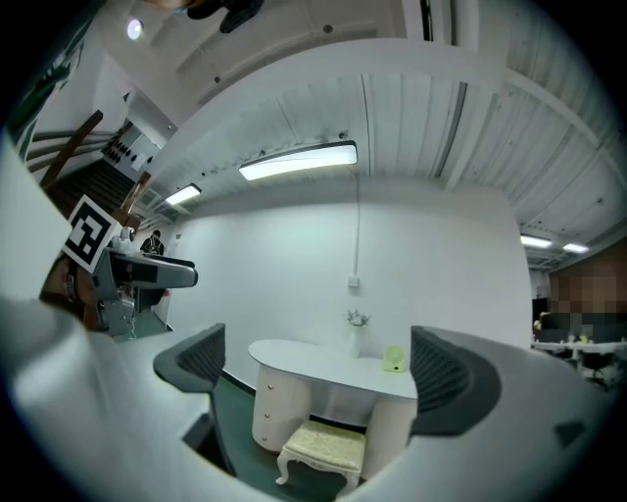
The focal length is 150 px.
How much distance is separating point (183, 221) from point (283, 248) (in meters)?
2.865

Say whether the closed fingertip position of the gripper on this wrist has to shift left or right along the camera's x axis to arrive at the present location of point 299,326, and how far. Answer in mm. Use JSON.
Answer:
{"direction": "left", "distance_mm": 126}

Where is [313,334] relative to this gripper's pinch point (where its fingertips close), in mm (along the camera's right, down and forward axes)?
(-2, 667, 1079)

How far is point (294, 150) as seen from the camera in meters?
1.114

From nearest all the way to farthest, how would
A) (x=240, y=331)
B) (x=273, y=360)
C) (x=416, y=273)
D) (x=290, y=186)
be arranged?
(x=273, y=360) → (x=416, y=273) → (x=240, y=331) → (x=290, y=186)

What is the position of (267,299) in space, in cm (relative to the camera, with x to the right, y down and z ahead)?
(-46.7, 48.3, 142.4)

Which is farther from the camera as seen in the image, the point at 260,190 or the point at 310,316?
the point at 260,190

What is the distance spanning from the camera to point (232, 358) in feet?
4.254

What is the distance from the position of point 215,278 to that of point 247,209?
107.1 cm

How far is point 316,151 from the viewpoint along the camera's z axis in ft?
3.468

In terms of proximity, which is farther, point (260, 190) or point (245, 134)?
point (260, 190)

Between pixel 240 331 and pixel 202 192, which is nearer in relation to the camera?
pixel 240 331

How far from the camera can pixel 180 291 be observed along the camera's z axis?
6.241 ft

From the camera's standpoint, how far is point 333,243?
1.428m

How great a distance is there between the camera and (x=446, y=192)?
1246 millimetres

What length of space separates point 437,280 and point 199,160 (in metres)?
3.088

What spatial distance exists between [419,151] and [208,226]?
312.1 cm

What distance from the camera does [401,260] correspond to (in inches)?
46.82

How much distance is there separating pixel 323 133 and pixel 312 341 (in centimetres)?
191.8

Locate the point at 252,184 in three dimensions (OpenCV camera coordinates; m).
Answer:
(-0.926, -1.004, 2.016)

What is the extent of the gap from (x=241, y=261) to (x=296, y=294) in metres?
0.842

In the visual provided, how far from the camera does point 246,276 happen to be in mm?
1596

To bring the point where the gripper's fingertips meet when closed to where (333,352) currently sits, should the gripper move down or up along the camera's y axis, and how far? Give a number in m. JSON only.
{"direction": "down", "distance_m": 0.728}

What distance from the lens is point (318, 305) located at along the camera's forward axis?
49.77 inches

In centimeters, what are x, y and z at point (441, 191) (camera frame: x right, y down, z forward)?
(140.0, -66.2, 126.8)

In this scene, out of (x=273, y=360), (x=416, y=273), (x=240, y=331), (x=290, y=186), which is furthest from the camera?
(x=290, y=186)

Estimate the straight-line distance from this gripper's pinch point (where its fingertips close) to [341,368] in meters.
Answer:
0.913
